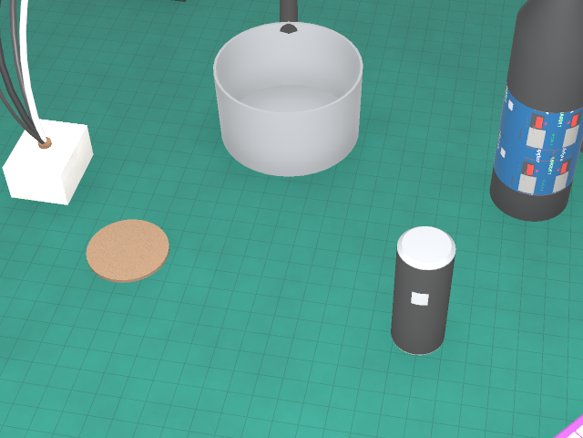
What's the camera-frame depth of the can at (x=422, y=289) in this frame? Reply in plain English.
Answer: The depth is 0.942m.
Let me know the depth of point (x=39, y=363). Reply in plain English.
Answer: Close to 1.023m.
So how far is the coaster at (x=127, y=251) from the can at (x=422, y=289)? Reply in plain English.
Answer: ~0.342m
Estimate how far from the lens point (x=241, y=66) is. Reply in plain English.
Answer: I'd estimate 1.258m.
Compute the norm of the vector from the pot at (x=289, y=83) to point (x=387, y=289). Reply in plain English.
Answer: roughly 0.348m
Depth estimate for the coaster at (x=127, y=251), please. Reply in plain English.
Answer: Estimated at 1.117m.
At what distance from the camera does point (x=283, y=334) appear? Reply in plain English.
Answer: 1.040m, roughly.
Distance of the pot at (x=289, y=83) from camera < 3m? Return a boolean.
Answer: true
